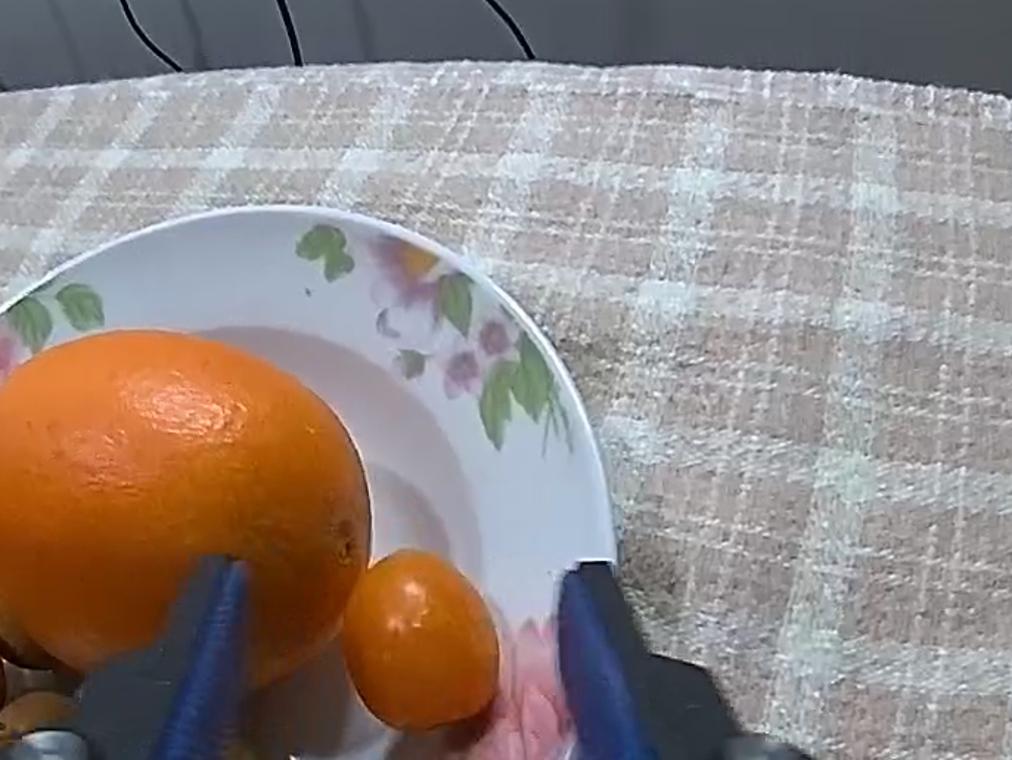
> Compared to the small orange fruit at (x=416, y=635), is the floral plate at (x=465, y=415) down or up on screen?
up
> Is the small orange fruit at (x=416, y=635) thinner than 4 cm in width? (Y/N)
Y
